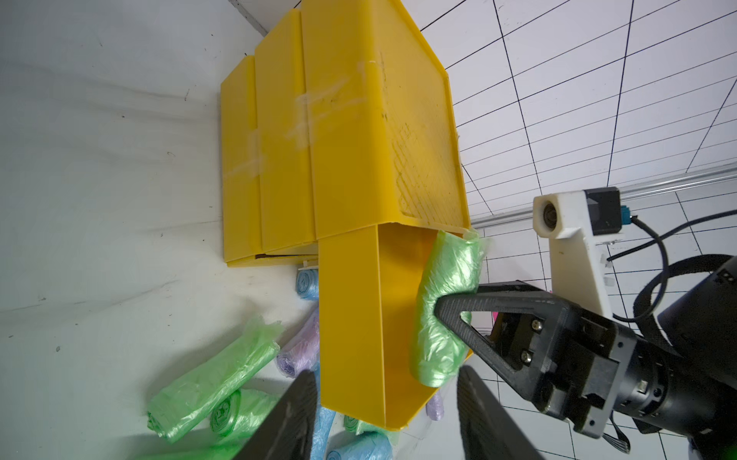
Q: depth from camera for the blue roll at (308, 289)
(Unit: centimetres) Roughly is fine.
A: 34 cm
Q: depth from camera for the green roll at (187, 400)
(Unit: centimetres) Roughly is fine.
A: 22 cm
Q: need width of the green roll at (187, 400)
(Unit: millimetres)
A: 37 mm
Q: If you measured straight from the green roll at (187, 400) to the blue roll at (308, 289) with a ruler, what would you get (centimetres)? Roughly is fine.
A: 16 cm
